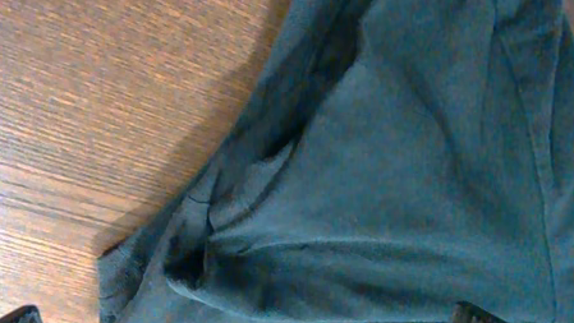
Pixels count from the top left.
Operator: Tell me the distance from the camera to the spot at pixel (x=237, y=45). Report lengths in mm. No need to be exact. Don't use digits.
Robot: one hundred eighty-four millimetres
Operator: What's the as-the-crow-flies distance from the spot at pixel (x=329, y=60) to the spot at pixel (x=325, y=23)? Report lengths in mm. No need to be exact. Don't use digits.
Robot: sixteen millimetres
Operator: Give the depth of the spot at pixel (x=143, y=115) relative to the camera. Report lengths in mm. No need to be exact. Don't use digits.
Robot: one hundred eighty-three millimetres
